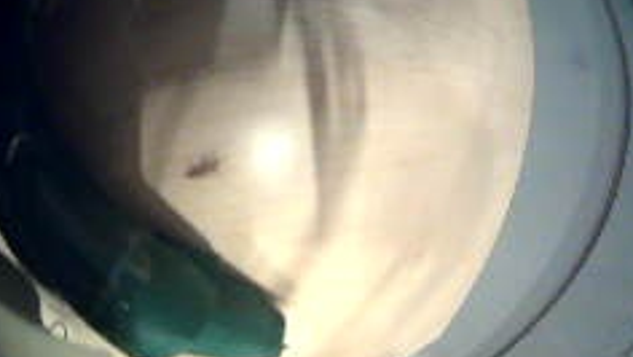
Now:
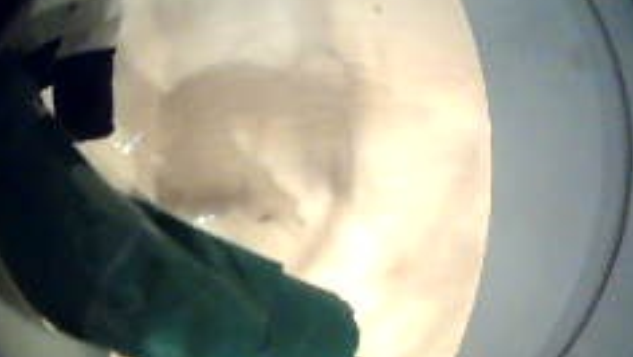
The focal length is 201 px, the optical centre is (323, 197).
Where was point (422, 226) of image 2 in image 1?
[467, 198]
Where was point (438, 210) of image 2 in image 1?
[486, 175]
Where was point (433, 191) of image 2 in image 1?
[488, 147]
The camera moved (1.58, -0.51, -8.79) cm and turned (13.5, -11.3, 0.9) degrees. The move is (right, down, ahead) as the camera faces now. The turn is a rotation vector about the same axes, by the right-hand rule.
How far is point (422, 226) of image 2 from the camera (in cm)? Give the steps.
In image 1: (467, 198)
Lens distortion: too large to triangulate
Estimated depth ≈ 17.3 cm
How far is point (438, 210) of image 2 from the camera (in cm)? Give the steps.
In image 1: (486, 175)
Lens distortion: too large to triangulate
Estimated depth ≈ 17.3 cm
